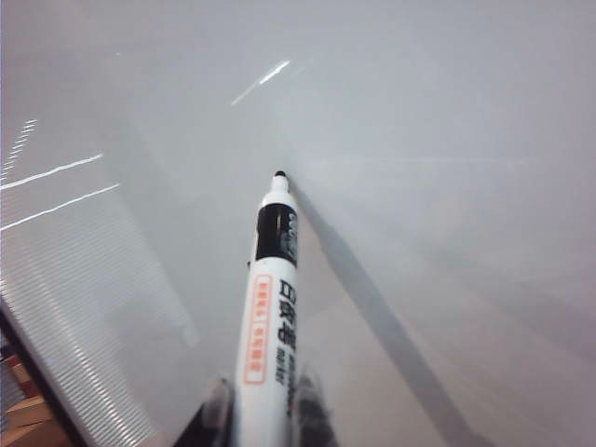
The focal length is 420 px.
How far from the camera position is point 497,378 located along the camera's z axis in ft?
0.52

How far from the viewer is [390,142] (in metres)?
0.15

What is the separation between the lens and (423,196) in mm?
152

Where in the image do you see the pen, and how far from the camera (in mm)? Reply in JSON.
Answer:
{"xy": [271, 318], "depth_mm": 104}

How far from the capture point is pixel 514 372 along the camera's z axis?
155 millimetres

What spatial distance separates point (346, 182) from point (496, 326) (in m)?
0.08

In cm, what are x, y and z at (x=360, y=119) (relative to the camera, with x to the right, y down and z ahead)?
(2.1, -3.7, 15.5)

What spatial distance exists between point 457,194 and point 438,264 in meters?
0.03

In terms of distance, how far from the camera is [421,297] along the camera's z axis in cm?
16.5

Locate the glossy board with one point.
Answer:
(447,140)

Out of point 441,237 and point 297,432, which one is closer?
point 297,432

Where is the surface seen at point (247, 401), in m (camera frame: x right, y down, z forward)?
(-0.012, 0.038, 0.090)

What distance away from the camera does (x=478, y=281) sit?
0.15 m

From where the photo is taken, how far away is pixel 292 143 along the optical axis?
0.564 feet

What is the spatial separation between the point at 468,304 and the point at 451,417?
5.4cm

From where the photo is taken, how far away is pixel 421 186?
151mm

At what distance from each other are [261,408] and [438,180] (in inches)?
3.83
